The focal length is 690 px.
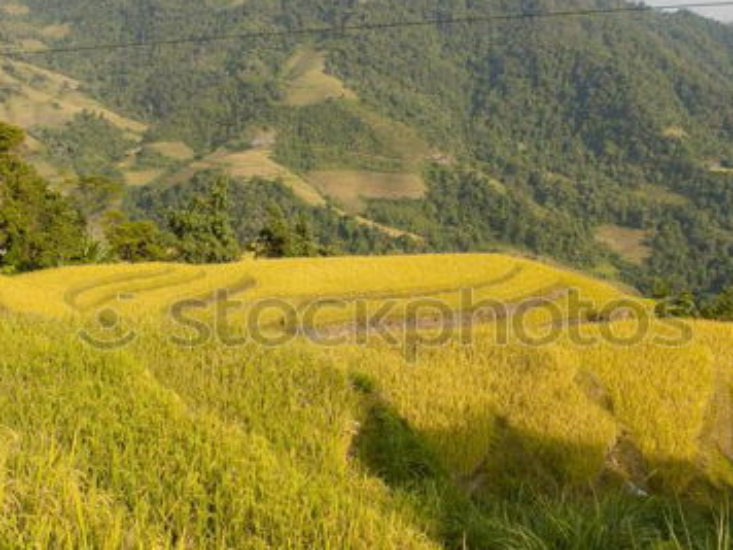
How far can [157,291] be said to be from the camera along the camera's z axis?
80.1 feet

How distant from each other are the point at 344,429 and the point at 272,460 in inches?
83.4

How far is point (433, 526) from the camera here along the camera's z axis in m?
4.71

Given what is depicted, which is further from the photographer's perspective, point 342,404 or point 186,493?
point 342,404

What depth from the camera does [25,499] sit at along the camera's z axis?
134 inches

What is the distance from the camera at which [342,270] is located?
29.6 m

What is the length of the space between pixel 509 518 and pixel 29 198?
136ft

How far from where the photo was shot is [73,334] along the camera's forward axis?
344 inches

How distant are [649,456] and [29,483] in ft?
34.9

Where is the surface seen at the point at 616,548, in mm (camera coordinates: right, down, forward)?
(1562, 1712, 4134)

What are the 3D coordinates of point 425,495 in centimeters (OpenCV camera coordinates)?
(52, 193, 587)

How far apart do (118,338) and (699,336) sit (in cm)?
1553

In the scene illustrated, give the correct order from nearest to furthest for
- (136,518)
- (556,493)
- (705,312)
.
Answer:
(136,518) → (556,493) → (705,312)

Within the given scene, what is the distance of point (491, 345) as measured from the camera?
1521cm

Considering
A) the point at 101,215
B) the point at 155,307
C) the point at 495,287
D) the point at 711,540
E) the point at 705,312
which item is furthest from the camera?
the point at 101,215

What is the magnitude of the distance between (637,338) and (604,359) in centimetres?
378

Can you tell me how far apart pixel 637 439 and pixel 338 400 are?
261 inches

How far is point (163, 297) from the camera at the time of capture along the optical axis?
23.5m

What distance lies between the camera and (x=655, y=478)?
11.1 metres

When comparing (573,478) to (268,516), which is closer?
(268,516)

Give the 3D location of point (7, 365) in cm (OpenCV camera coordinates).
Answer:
(-363, 94, 705)

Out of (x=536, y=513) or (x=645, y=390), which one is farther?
(x=645, y=390)

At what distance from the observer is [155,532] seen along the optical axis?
3.48 m
